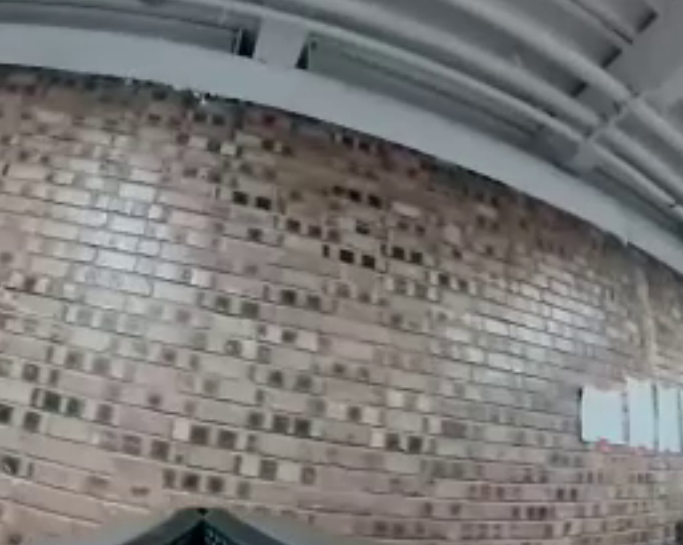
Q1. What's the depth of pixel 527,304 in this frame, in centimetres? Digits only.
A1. 161.4

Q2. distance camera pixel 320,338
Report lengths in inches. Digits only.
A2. 46.4

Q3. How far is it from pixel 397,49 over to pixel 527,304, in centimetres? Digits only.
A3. 106.8

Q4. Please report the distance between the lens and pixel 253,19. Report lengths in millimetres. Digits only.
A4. 1752

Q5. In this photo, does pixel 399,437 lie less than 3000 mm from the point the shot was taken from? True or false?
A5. True.

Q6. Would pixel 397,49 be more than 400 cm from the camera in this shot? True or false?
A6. False.

